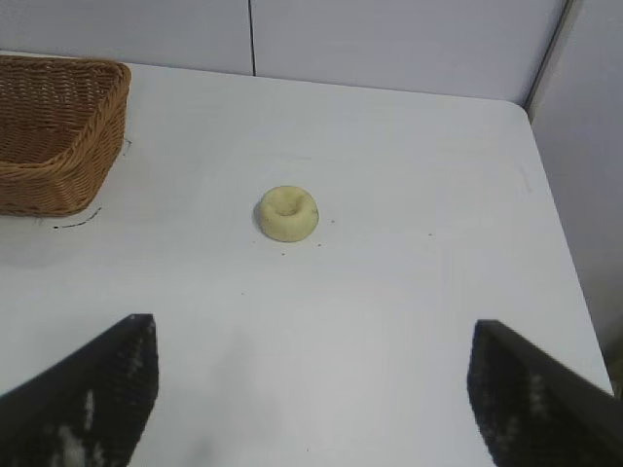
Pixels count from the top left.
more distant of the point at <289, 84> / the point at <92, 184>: the point at <289, 84>
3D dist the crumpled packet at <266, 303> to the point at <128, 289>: no crumpled packet in this image
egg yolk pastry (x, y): <288, 213>
